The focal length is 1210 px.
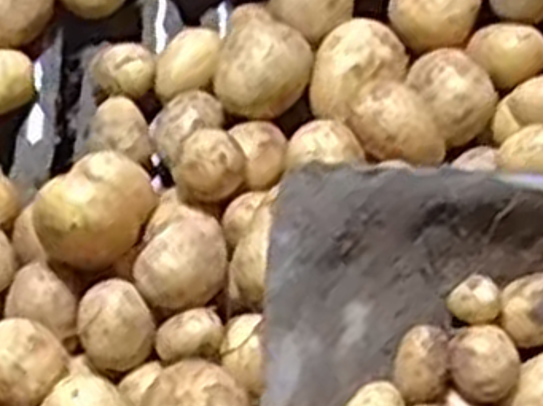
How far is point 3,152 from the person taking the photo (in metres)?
0.62

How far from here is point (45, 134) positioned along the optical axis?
0.62 meters

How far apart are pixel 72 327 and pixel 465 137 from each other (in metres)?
0.21

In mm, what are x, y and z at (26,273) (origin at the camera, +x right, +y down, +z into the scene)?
(-109, 31, 540)

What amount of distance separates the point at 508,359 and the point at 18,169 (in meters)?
0.29

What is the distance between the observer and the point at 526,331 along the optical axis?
1.489ft

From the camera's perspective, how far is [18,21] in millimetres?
612

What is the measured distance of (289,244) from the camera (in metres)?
0.45

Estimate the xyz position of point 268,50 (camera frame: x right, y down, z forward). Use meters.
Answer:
(-0.001, -0.073, 0.581)

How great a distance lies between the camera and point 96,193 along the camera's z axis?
512 mm

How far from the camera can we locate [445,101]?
0.58 m

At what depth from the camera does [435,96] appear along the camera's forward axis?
0.59 meters

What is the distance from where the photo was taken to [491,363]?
440 millimetres

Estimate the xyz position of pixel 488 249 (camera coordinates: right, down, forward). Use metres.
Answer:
(0.083, 0.018, 0.464)
